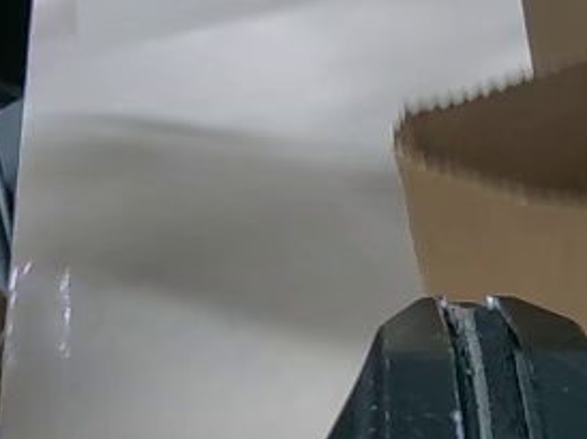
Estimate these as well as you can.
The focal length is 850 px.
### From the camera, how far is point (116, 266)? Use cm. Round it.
31 cm

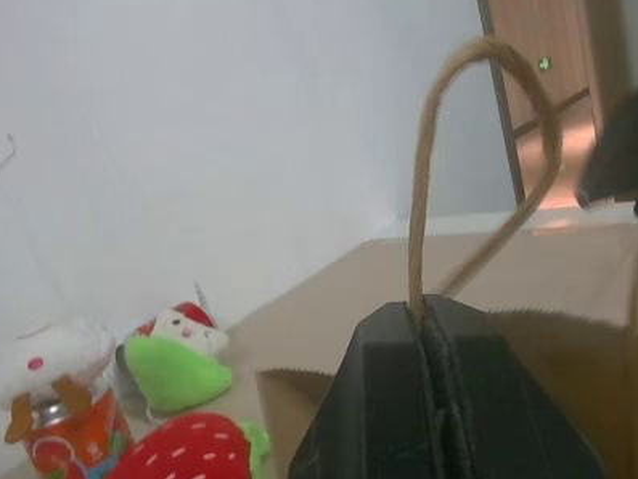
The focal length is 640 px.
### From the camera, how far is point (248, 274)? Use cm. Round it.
79 cm

